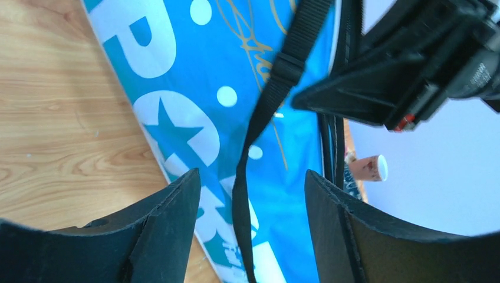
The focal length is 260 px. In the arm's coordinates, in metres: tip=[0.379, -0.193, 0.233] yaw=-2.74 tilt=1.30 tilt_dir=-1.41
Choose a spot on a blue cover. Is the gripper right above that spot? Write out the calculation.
Blue cover: pixel (190, 50)
Where the gripper would land: (128, 200)
Error right in the picture ≈ -0.023 m, after correcting for the viewing angle (in raw pixels, the point is right of the landing spot)
Error up in the picture ≈ 0.104 m
Picture right, in the arm's axes = (cos(yaw), sin(yaw)) = (cos(-2.74), sin(-2.74)) = (-0.920, -0.391)
Picture up, in the arm's axes = (-sin(yaw), cos(yaw)) = (0.391, -0.920)
Move = error right × picture right + error up × picture up = -0.023 × (-0.920, -0.391) + 0.104 × (0.391, -0.920) = (0.062, -0.087) m
New position = tip + move = (0.379, -0.193) + (0.062, -0.087) = (0.441, -0.280) m
Length of the move = √(0.062² + (-0.087)²) = 0.107 m
Lined up (within 0.02 m)? 0.107 ≥ 0.02, so no
